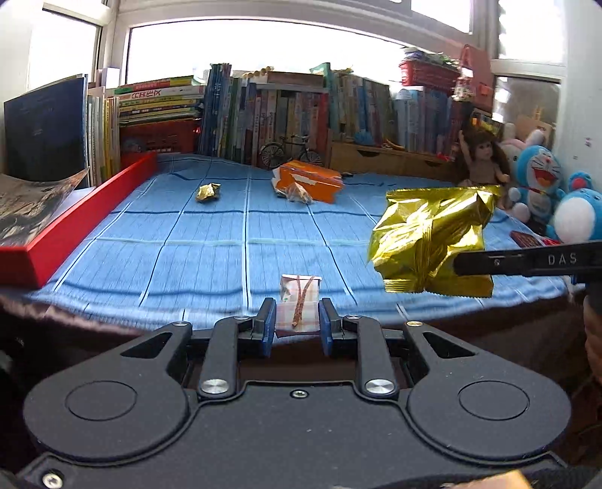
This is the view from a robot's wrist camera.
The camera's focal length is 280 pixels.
i need the depth for the bag at [429, 241]
No need to be exact. Answer: Approximately 219 millimetres.
From where this photo was taken, how far away is the orange box at [312, 181]? No need to be exact. Answer: Approximately 560 millimetres.
From the doll at [482, 162], how far is the blue mat at [196, 233]? No need to be exact. Answer: Approximately 851 millimetres.
